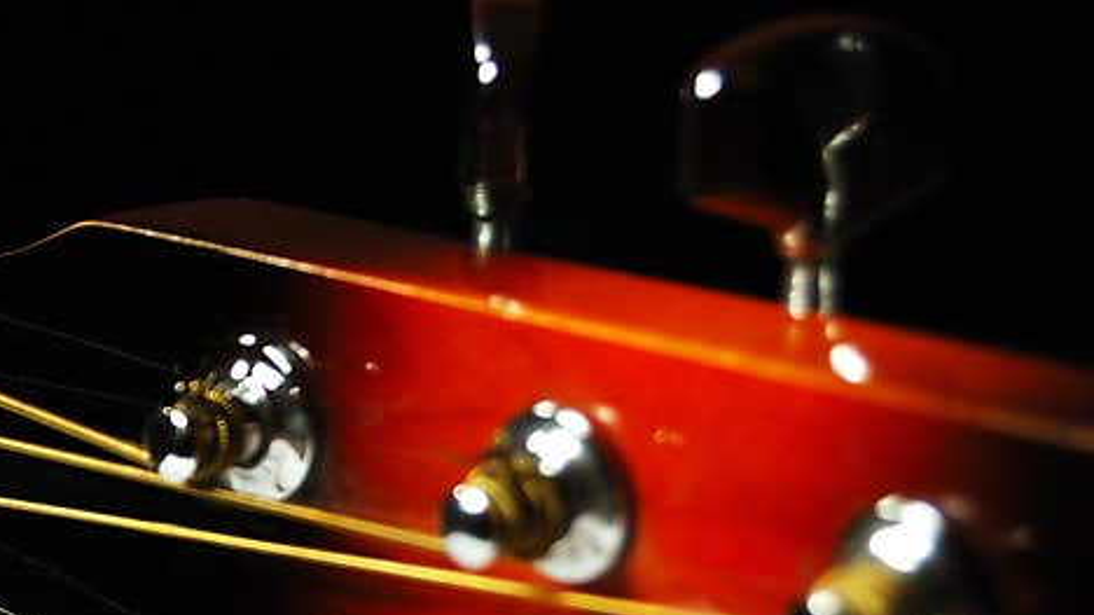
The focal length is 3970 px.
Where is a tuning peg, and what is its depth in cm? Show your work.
Location: (814, 136)
Opposite edges: (723, 216), (922, 43)
Size in pixels = √((922 - 723)² + (216 - 43)²) = 264 px
Real size ≈ 2.2 cm
Depth = focal length × real size / size in pixels = 3970 × 2.2 / 264 = 33.1 cm
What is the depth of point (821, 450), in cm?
31.9
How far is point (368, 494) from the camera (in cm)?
35.6
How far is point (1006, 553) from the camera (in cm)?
31.0
